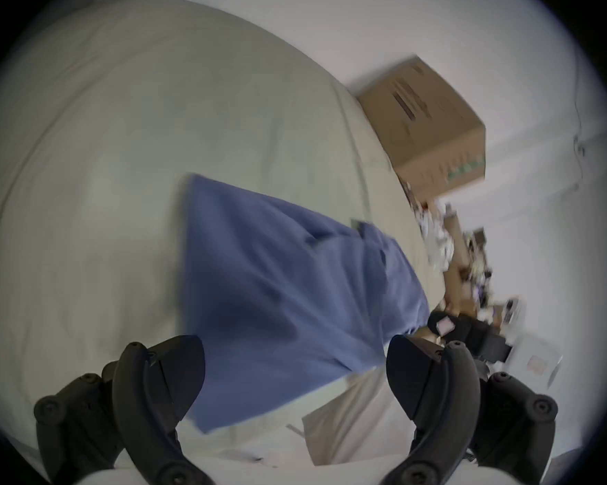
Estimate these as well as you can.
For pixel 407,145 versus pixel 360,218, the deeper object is pixel 407,145.
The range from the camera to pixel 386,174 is 60 centimeters.
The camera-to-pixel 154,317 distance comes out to 10 centimeters.
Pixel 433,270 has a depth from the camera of 76 centimeters.
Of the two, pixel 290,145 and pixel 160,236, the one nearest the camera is pixel 160,236.
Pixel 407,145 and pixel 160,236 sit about 101 centimeters from each other.
